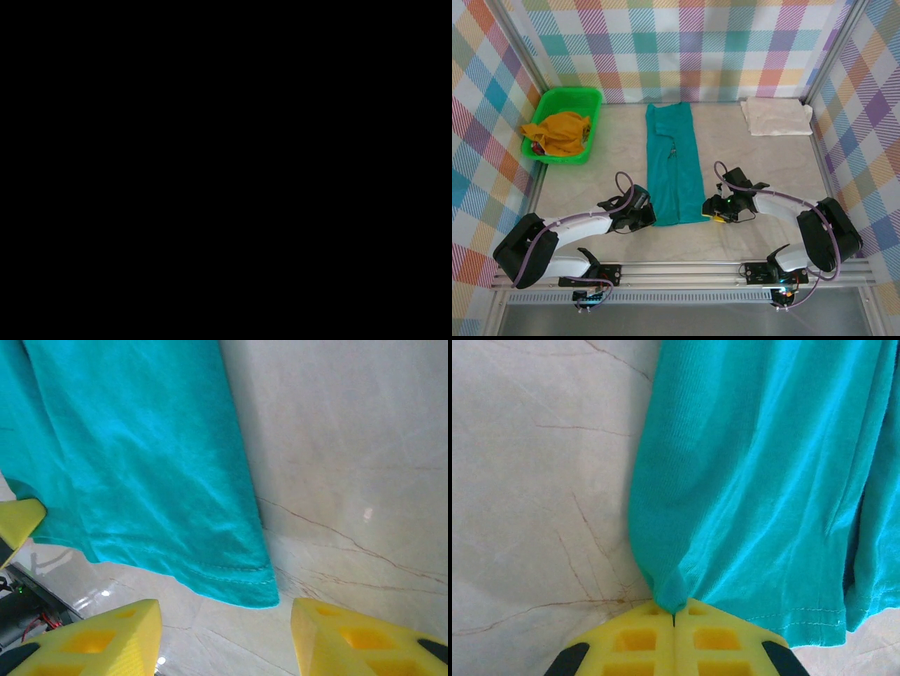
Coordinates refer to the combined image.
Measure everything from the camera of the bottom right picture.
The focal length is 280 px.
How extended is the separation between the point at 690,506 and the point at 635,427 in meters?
0.027

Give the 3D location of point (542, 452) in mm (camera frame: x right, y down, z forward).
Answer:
(-32, -14, 67)

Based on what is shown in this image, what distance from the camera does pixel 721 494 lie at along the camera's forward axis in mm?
80

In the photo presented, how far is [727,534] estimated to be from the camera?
9.4cm

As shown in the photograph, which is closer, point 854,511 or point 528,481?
point 528,481

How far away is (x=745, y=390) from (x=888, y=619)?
204mm

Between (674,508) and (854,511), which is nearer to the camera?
(674,508)

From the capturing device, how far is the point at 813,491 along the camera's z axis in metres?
0.111

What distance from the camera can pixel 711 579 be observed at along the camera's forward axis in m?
0.094

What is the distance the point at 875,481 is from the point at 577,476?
0.416ft

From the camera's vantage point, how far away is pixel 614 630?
69 millimetres

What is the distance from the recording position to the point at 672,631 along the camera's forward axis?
2.66 inches

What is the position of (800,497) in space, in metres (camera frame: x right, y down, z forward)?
(0.050, -0.004, 0.107)

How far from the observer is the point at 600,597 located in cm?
8.4

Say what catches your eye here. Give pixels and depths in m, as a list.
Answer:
- teal t-shirt [767,480]: 0.094 m

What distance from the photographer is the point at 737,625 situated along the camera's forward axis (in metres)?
0.070

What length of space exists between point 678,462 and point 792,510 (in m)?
0.057

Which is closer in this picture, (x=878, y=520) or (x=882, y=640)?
(x=878, y=520)
